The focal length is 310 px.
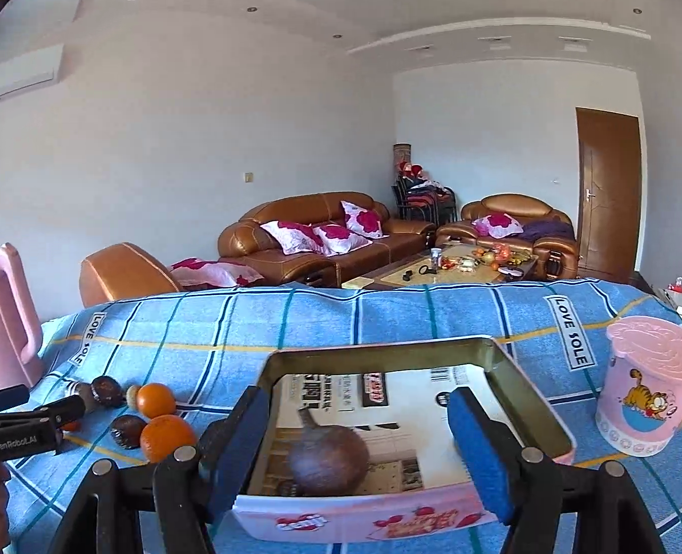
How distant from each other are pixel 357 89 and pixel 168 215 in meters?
2.839

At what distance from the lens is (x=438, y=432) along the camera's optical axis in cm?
20.4

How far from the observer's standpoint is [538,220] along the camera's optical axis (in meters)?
2.892

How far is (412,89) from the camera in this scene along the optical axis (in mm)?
3910

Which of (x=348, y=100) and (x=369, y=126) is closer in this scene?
(x=348, y=100)

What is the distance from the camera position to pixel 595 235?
2.915m

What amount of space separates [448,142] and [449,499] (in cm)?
444.1

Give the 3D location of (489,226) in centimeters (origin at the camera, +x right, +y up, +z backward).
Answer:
(155.2, 56.4, -299.3)

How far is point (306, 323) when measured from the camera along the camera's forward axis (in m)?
0.321

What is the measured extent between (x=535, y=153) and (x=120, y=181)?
14.255 feet

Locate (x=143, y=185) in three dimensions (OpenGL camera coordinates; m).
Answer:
(-1.481, 0.721, -1.920)

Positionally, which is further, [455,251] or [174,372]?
[455,251]

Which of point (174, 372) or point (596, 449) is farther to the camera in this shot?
point (174, 372)

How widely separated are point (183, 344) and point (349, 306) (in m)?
0.198

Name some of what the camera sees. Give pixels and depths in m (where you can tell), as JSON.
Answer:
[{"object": "pink tin", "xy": [378, 517], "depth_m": 0.116}, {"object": "dark round fruit", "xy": [327, 456], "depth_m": 0.147}, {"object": "pink lidded cup", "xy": [650, 396]}]

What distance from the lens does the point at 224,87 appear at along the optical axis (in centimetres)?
225.3

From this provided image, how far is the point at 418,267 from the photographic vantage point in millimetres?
1746

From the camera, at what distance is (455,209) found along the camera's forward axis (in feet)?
12.866
